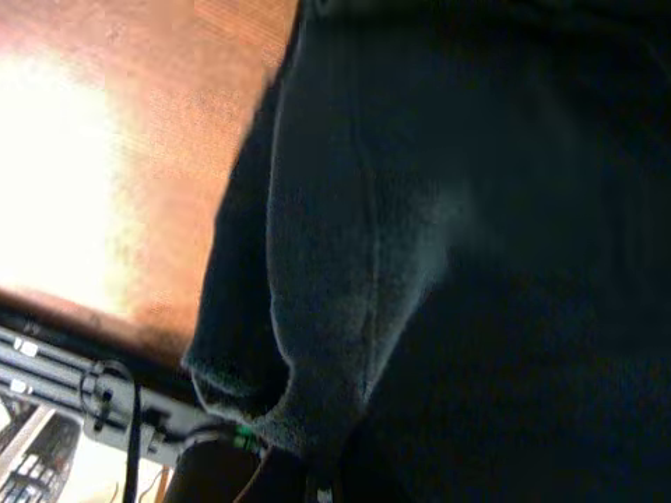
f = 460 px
(1) Measure how far point column 448, row 127 and point column 646, row 366 are from each other. In millimetres, please.
Solution: 151 millimeters
(2) What's the camera depth reading for point column 448, row 127, in millimetres?
Solution: 212 millimeters
(3) is point column 27, row 362 more distant from the lens than point column 201, row 207
Solution: yes
(4) hey which is further back, point column 45, row 305 or point column 646, row 366
Solution: point column 45, row 305
(5) How far back from the lens is point column 647, row 197, in millimetres?
Solution: 217 millimeters
(6) Report the depth value at point column 439, row 73. In millimetres, please.
Solution: 211 millimeters
(7) How far off is point column 647, row 197 from point column 27, row 362, in millimetres?
Solution: 383 millimeters
